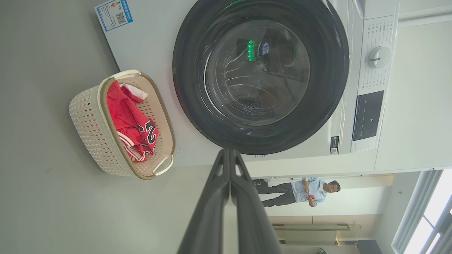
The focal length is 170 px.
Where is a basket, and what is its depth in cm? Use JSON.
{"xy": [88, 108], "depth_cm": 39.3}
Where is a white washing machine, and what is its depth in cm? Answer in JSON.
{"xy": [267, 69], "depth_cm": 56.1}
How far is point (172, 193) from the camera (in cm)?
92.8
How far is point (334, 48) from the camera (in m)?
0.438
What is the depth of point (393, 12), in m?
0.412
